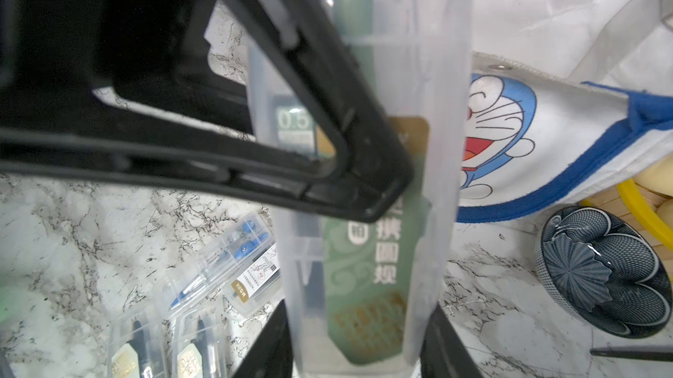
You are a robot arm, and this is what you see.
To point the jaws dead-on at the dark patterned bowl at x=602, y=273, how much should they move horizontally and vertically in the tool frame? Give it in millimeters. 271 mm right and 131 mm down.
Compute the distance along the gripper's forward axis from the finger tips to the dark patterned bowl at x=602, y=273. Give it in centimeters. 14.3 cm.
